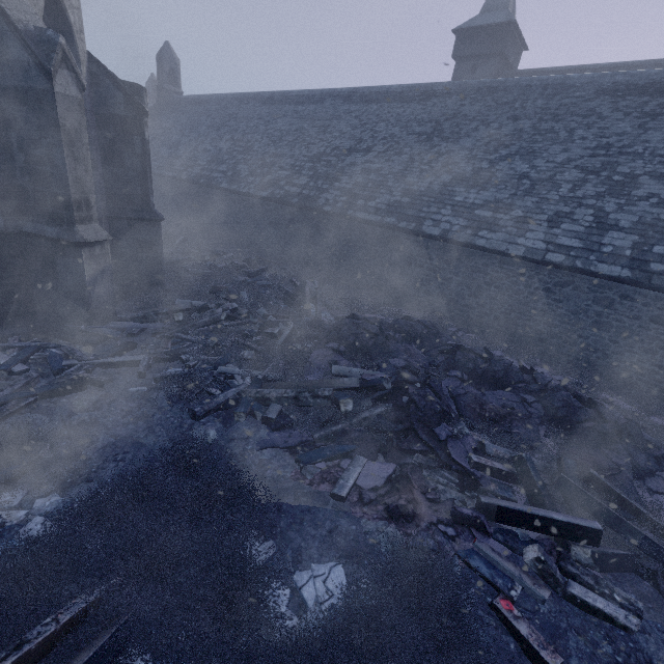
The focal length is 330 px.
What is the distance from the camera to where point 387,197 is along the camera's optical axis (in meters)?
13.0

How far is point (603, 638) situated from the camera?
3.46 meters

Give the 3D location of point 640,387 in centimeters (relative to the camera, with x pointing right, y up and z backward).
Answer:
(808, -145, -870)

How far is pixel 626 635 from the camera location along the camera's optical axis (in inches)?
138

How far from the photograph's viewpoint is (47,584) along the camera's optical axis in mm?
2967

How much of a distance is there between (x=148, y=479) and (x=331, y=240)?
39.0 ft

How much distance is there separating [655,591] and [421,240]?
9.98m

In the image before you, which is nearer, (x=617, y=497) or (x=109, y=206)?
(x=617, y=497)

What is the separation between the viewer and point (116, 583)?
3014 mm

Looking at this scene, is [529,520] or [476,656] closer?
[476,656]

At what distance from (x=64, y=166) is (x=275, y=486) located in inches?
251

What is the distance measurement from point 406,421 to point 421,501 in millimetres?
1344

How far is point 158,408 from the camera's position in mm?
5688

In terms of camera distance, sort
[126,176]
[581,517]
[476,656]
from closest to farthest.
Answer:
[476,656], [581,517], [126,176]

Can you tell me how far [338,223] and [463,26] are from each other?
22152 mm

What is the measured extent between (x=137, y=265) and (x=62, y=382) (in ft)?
16.1

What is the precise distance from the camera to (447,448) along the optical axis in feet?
16.7

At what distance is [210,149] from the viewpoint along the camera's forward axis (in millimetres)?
21344

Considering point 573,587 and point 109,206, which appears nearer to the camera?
point 573,587

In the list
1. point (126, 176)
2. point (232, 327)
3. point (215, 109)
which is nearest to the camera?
point (232, 327)

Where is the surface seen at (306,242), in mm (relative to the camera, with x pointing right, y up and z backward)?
(-1166, 4116, -15227)

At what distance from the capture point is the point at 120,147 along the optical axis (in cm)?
838

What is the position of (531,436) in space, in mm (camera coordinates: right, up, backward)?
(3569, -1864, -5934)
